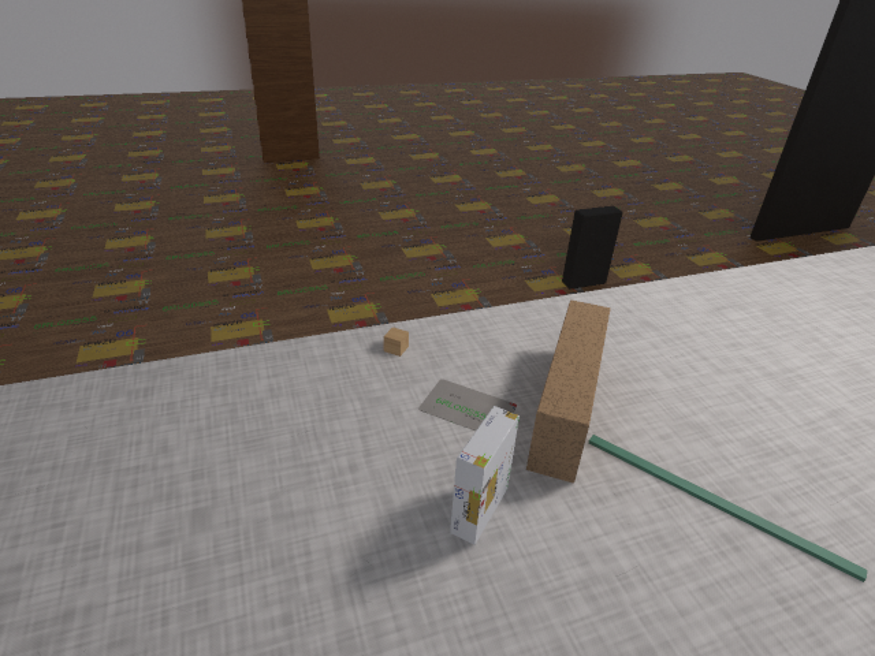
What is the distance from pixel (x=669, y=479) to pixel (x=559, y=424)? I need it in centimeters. 12.1
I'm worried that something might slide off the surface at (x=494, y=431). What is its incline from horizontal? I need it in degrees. 0
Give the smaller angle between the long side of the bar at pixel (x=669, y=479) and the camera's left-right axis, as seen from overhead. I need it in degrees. 37
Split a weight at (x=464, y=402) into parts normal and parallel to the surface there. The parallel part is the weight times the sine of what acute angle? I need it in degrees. 0
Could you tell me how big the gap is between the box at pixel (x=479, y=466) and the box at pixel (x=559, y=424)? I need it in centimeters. 2.8
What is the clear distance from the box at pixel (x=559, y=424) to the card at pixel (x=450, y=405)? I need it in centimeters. 2.6
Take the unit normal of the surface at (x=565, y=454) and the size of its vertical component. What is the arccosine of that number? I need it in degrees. 90
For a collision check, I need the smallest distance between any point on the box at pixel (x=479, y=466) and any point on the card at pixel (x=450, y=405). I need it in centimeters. 5.1
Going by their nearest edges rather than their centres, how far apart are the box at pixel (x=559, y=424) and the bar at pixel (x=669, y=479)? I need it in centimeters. 0.5
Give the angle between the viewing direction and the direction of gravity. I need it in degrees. 55
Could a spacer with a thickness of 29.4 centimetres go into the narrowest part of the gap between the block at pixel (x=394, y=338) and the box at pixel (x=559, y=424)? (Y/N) N
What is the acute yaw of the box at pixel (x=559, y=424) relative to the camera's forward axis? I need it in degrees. 17
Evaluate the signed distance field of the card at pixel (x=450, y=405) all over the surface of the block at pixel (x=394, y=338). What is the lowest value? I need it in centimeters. 5.9
